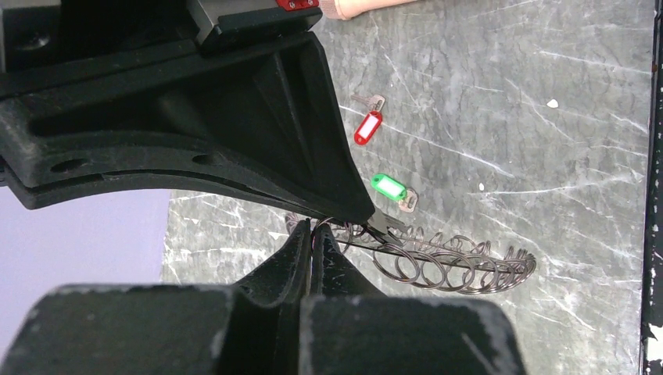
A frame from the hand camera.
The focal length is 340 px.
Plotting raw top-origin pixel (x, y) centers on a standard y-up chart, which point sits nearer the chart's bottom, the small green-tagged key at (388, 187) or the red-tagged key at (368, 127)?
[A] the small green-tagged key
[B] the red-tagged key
B
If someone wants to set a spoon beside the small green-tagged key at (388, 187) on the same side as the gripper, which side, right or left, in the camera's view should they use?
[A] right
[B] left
B
